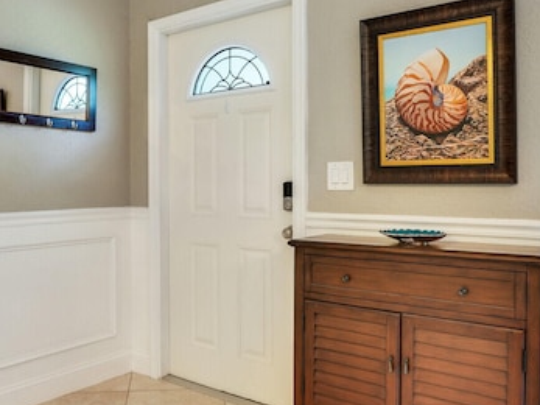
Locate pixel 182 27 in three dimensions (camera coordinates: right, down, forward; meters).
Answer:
(-0.49, -0.97, 2.84)

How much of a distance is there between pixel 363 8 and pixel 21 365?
237 cm

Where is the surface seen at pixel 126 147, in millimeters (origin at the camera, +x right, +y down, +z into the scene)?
(-865, -333, 3061)

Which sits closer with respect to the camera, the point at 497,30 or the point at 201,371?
the point at 497,30

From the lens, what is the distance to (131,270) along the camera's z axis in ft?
10.2

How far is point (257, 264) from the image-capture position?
269cm

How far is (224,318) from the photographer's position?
282 centimetres

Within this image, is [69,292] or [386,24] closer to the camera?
[386,24]

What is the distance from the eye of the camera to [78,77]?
2.77 meters

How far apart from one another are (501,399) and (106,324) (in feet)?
6.90

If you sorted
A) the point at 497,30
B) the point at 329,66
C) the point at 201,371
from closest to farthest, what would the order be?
the point at 497,30, the point at 329,66, the point at 201,371

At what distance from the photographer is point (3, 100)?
2.42 meters

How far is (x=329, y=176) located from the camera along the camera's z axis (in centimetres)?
239

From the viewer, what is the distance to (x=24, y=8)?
8.24 feet

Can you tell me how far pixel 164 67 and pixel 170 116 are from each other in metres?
0.28

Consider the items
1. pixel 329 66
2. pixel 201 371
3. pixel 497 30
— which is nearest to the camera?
pixel 497 30

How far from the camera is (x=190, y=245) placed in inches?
116

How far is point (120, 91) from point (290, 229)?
135 cm

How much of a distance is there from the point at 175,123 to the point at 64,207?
0.78m

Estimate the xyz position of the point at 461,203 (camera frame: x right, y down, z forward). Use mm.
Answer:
(733, 2, 2091)

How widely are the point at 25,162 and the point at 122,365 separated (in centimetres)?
134

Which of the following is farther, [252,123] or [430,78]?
[252,123]

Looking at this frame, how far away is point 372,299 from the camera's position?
1.93 m
